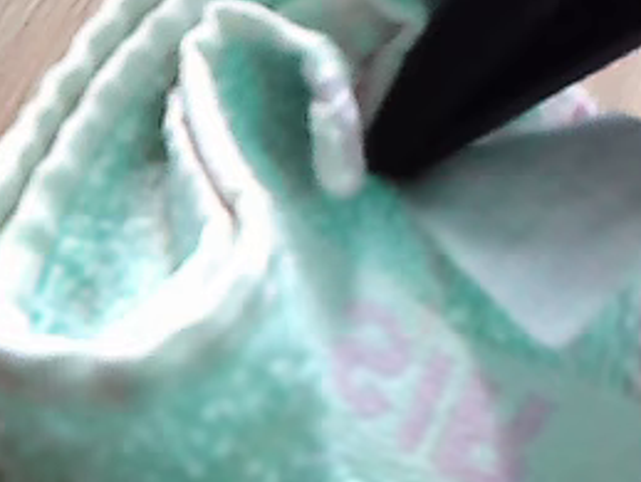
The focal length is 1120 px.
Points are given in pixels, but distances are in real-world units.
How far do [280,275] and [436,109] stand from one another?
0.05m

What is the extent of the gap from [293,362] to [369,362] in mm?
29

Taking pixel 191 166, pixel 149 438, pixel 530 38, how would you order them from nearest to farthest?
pixel 149 438 → pixel 191 166 → pixel 530 38

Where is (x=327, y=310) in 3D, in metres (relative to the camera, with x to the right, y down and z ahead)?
(0.001, 0.008, 0.131)

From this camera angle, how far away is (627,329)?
0.14m

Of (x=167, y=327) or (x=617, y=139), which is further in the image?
(x=617, y=139)

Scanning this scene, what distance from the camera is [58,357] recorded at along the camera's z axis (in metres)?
0.10

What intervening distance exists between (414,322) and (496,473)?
2.0 centimetres

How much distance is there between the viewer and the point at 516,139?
0.15 metres

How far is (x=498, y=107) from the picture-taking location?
146 mm

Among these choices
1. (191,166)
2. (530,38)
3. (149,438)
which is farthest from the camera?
(530,38)

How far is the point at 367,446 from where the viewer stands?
0.414 feet

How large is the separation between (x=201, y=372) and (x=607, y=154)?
74 millimetres

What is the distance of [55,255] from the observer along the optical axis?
116mm

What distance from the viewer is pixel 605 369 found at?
0.441 feet

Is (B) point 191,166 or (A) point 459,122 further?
(A) point 459,122

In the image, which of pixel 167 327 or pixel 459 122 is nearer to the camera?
pixel 167 327

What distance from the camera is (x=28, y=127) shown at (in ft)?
0.40

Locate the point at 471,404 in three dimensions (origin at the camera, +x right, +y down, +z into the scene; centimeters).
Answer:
(1.8, 1.9, 13.2)

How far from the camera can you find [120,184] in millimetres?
123

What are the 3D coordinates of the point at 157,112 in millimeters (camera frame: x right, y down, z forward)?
(-18, -15, 128)

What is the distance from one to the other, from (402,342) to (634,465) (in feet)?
0.10
